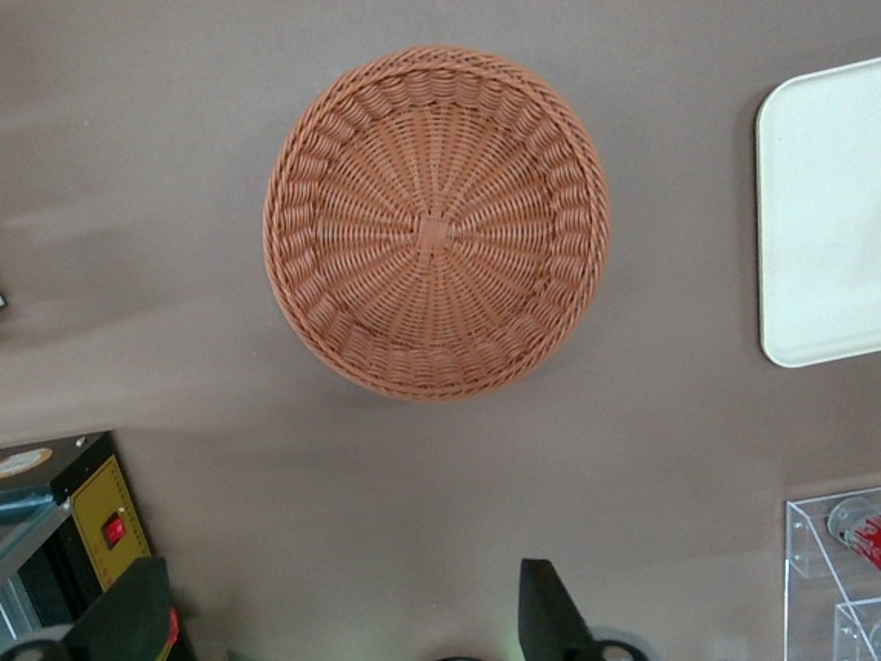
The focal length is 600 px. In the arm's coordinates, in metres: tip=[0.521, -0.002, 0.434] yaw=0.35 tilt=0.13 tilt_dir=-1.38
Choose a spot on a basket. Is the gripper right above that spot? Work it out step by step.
Basket: pixel (435, 223)
Spot straight below the gripper: (386, 305)
Error right in the picture ≈ 0.047 m
Error up in the picture ≈ 0.076 m
Picture right, in the arm's axes = (cos(yaw), sin(yaw)) = (cos(0.35), sin(0.35)) = (0.939, 0.343)
Picture up, in the arm's axes = (-sin(yaw), cos(yaw)) = (-0.343, 0.939)
Move = error right × picture right + error up × picture up = 0.047 × (0.939, 0.343) + 0.076 × (-0.343, 0.939) = (0.018, 0.087) m
Target = tip + move = (0.521, -0.002) + (0.018, 0.087) = (0.539, 0.085) m
Length of the move = √(0.018² + 0.087²) = 0.089 m
Lined up (within 0.02 m)? 0.089 ≥ 0.02, so no
